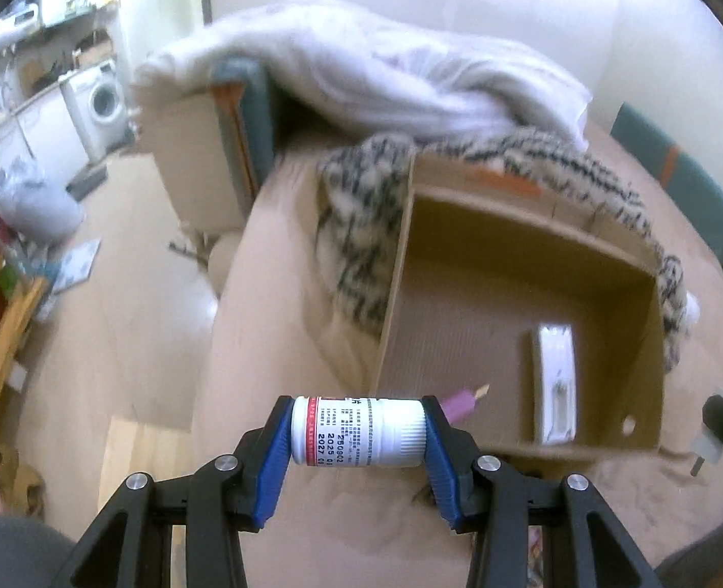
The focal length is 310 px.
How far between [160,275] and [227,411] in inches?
37.45

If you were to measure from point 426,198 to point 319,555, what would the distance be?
312 millimetres

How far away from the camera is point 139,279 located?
3.154 feet

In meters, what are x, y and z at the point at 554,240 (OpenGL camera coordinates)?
(0.176, 0.052, -0.245)

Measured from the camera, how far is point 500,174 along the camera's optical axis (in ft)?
1.269

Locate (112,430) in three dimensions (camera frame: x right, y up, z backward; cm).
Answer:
(-58.1, -30.3, -50.4)

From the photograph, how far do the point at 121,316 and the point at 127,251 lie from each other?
359 mm

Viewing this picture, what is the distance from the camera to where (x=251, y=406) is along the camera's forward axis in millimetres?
270

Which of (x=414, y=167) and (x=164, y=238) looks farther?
(x=164, y=238)

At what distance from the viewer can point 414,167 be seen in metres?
0.401

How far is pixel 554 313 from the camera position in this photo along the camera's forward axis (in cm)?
31.5

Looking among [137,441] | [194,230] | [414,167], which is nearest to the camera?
[414,167]

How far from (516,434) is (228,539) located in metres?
0.299

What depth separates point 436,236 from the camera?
0.961ft

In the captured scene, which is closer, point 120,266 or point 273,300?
point 273,300

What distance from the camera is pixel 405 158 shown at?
1.473 ft

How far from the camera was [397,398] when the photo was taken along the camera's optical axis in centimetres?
28.3

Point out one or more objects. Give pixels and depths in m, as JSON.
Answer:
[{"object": "cardboard box", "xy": [513, 259], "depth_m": 0.295}, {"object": "bed", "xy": [279, 290], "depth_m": 0.356}, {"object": "white pill bottle", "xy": [358, 432], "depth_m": 0.096}]
